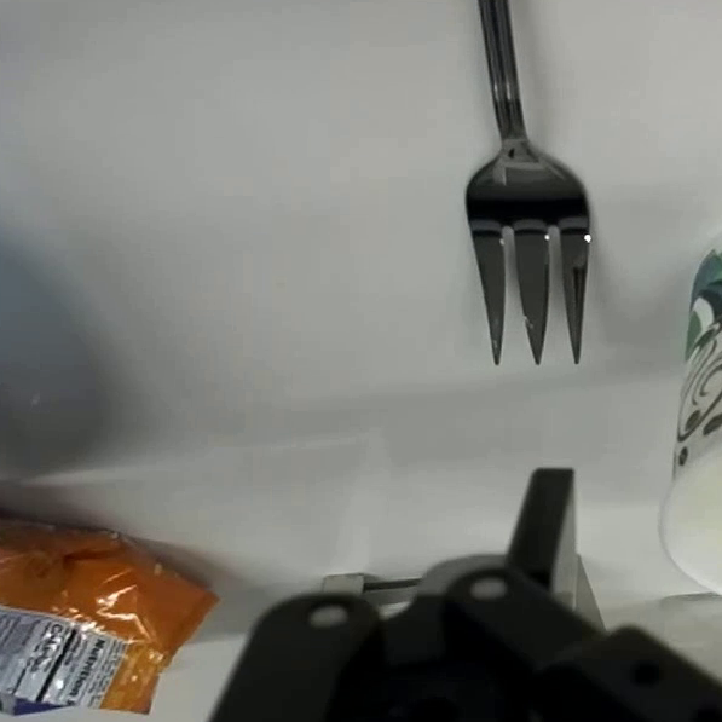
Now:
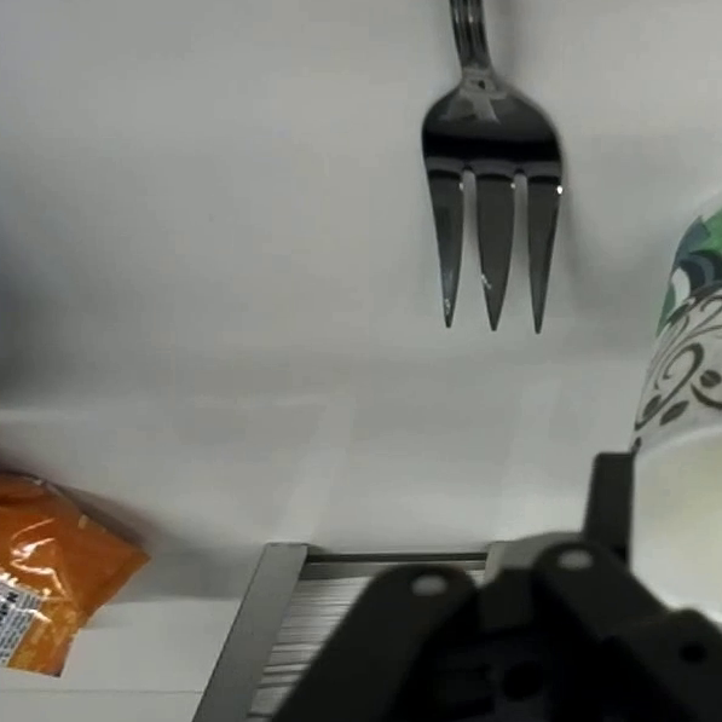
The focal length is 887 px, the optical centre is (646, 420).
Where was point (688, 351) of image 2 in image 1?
[720, 370]
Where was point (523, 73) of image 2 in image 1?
[553, 139]
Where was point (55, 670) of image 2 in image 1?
[143, 708]
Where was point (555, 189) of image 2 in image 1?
[584, 237]
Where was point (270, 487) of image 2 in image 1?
[328, 524]
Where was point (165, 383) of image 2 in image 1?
[233, 435]
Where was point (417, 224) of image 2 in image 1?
[462, 275]
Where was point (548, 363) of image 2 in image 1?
[587, 389]
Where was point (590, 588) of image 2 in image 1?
on the gripper
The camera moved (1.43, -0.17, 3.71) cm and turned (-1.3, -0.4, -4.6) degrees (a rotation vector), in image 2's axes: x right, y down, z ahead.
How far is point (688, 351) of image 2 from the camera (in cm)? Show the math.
Match in image 1: (720, 370)
Lens distortion: small
Corrected for the turn = (720, 370) rotated by (1.3, 0.4, 4.6) degrees = (731, 356)
Disparity in x = 731 − 688 = 43 px
Pixels from centre = 731 − 646 = 85 px
Depth = (focal length × move right − pixels from centre × move ahead) ÷ disparity = (887 × 1.43 − 85 × 3.71) ÷ 43 = (1268.41 − 315.35) ÷ 43 = 953.06 ÷ 43 = 22.2 cm
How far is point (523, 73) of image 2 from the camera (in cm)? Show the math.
Match in image 1: (553, 139)
Lens distortion: small
Corrected for the turn = (553, 139) rotated by (1.3, 0.4, 4.6) degrees = (582, 111)
Disparity in x = 582 − 523 = 59 px
Pixels from centre = 582 − 646 = -64 px
Depth = (focal length × move right − pixels from centre × move ahead) ÷ disparity = (887 × 1.43 − (-64) × 3.71) ÷ 59 = (1268.41 − (-237.44)) ÷ 59 = 1505.85 ÷ 59 = 25.5 cm
